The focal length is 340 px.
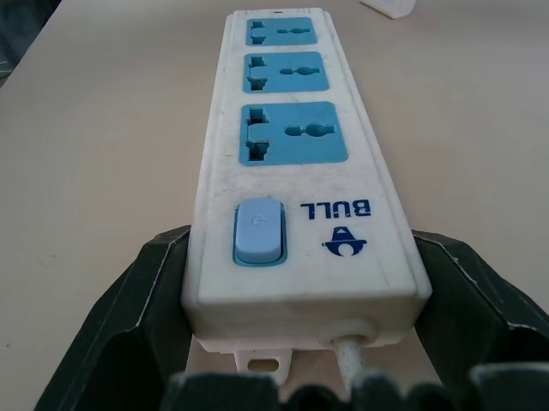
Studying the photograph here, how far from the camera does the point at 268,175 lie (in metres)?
0.093

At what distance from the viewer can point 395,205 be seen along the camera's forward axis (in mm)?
85

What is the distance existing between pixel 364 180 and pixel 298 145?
2.3 centimetres

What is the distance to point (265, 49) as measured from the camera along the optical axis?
0.487 ft

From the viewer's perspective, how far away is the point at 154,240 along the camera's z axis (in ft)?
0.258

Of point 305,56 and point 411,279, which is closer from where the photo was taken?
point 411,279

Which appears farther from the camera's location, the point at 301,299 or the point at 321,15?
the point at 321,15

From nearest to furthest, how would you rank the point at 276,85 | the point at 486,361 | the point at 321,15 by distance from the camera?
the point at 486,361 < the point at 276,85 < the point at 321,15

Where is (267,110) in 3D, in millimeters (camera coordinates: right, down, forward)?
(-1, -33, 117)

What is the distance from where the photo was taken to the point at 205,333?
77 mm

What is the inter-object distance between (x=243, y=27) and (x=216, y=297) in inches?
5.64

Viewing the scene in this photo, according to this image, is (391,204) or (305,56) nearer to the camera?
(391,204)

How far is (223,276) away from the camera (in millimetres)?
73

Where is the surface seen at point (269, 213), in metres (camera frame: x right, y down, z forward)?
(0.000, 0.002, 0.081)

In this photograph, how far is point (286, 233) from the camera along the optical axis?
0.081 metres

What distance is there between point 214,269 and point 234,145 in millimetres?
44

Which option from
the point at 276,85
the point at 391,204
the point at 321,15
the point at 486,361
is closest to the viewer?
the point at 486,361

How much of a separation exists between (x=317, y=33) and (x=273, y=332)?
14.1cm

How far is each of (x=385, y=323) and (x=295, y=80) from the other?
95mm

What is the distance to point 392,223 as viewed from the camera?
0.268 feet

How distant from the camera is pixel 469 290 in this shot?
0.064 m

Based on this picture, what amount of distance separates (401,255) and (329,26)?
0.139 metres

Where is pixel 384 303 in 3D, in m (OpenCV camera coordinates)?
(0.024, 0.021, 0.072)
